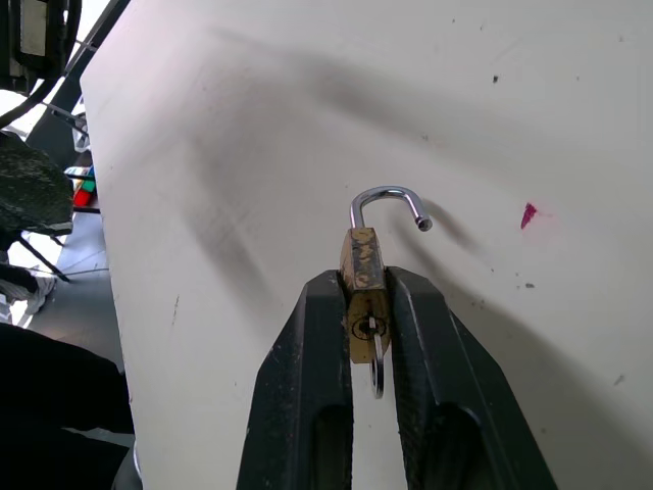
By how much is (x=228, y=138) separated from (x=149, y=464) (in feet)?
0.53

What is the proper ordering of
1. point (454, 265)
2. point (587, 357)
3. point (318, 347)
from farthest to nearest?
1. point (454, 265)
2. point (587, 357)
3. point (318, 347)

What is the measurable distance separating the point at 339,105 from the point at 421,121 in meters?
0.04

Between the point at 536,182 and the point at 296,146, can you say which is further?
the point at 296,146

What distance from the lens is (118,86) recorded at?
42.7 cm

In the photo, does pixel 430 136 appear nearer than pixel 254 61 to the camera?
Yes

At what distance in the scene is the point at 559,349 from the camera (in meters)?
0.09

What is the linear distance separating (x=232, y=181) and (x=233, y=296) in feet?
0.21

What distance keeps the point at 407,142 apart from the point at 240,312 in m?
0.09

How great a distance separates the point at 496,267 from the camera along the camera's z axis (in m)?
0.11

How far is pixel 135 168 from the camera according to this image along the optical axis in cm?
29.8

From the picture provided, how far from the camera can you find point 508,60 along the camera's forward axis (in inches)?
5.07

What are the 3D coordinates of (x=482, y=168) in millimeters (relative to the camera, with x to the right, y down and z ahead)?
(48, -23, 121)

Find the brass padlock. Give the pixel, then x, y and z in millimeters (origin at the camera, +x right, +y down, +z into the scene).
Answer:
(363, 280), at (9, 8, 89)

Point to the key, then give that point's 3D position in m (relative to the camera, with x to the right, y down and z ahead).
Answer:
(377, 363), at (0.013, 0.028, 0.095)

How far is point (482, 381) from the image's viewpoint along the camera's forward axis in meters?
0.06

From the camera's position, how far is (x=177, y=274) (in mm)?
205

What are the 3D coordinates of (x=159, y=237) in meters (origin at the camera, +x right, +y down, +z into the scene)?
(-0.094, -0.004, 0.232)

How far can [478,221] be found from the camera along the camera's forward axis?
0.12 meters
